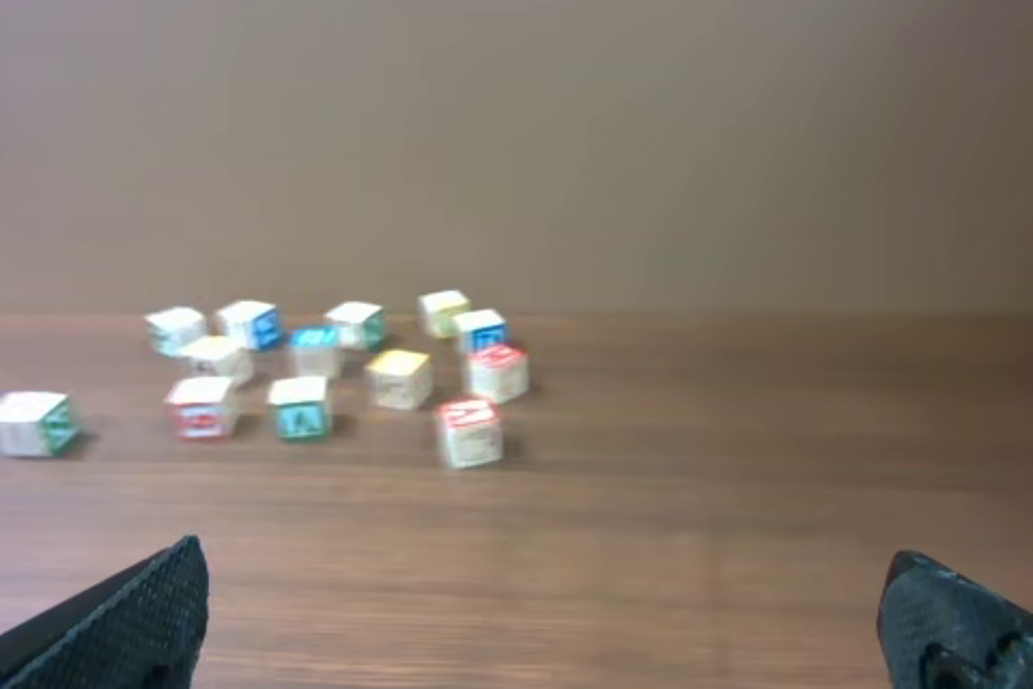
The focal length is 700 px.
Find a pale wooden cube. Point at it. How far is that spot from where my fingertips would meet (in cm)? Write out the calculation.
Where the fingertips would meet: at (542, 584), depth: about 9.5 cm
Pale wooden cube: at (31, 423), depth: about 43.5 cm
Forward = object depth - fingertip depth = 43.5 - 9.5 = 34.0 cm
Right of the fingertips: about -32.3 cm
Down from the fingertips: about 2.5 cm
Straight-line distance = sqrt(forward^2 + right^2 + down^2) = sqrt(34.0^2 + (-32.3)^2 + 2.5^2) = 47.0 cm
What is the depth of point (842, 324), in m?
0.610
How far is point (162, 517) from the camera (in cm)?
39.4
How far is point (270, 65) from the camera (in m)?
0.556
